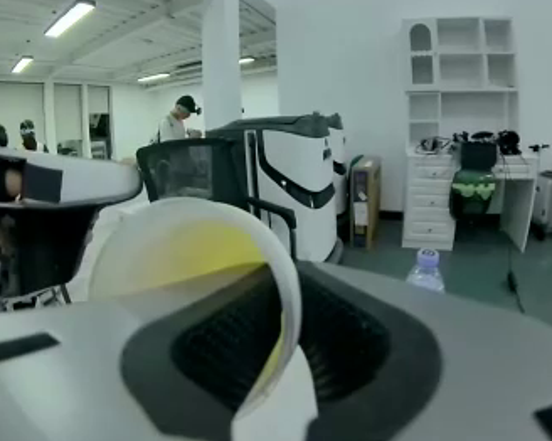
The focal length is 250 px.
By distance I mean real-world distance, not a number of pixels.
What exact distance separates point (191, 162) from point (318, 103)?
1.645 meters

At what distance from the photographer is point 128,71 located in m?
4.398

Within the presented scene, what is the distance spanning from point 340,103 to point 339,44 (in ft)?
1.924

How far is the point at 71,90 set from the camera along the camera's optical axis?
4532 mm

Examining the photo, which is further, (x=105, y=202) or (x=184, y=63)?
(x=184, y=63)

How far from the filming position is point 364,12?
170.7cm

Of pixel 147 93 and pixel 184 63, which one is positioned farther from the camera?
pixel 147 93

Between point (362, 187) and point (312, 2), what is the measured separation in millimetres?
1924

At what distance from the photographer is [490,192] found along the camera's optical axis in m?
1.378

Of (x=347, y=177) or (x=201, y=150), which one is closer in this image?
(x=201, y=150)

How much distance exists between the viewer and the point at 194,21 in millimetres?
2561

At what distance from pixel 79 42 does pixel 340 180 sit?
4.592 metres

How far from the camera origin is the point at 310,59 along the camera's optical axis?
213.0 centimetres

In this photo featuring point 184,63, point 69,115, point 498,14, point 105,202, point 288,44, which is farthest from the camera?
point 69,115

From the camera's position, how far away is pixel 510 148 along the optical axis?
4.452 ft

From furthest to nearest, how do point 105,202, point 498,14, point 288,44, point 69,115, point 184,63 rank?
point 69,115, point 184,63, point 288,44, point 498,14, point 105,202

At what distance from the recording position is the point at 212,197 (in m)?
1.226

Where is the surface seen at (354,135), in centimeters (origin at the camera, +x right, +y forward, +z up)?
(75.7, 225.7, 78.7)

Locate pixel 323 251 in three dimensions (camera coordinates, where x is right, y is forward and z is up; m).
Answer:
(0.270, 1.473, -0.182)

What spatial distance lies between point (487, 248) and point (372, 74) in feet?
5.842

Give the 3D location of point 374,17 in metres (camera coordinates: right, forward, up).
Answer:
(0.911, 1.689, 1.782)

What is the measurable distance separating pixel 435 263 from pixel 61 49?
552.8 cm

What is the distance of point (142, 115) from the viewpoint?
17.244ft
